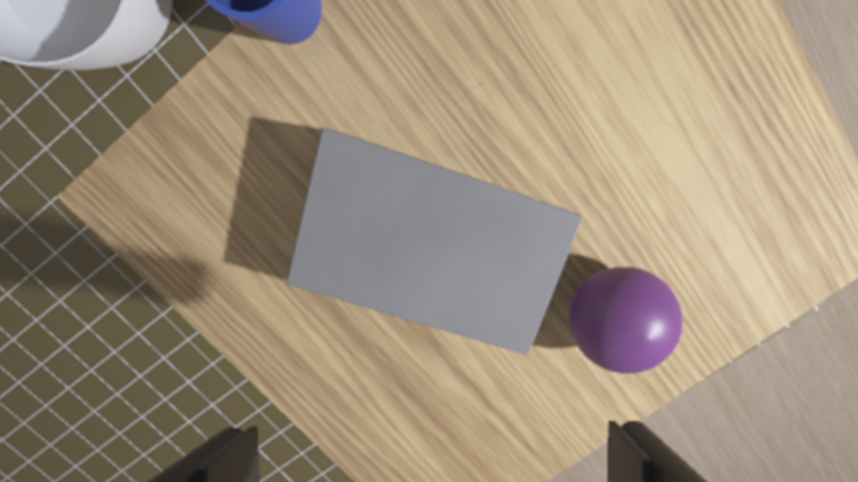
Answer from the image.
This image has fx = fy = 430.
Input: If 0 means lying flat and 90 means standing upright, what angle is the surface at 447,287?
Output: 0 deg.
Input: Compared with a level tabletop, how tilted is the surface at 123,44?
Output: 82 deg.
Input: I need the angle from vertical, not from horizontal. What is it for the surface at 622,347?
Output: 67 deg.
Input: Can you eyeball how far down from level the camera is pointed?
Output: 80 deg.
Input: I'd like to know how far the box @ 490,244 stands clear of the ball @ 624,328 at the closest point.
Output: 20 millimetres.
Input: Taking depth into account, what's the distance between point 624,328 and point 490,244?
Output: 87 millimetres.
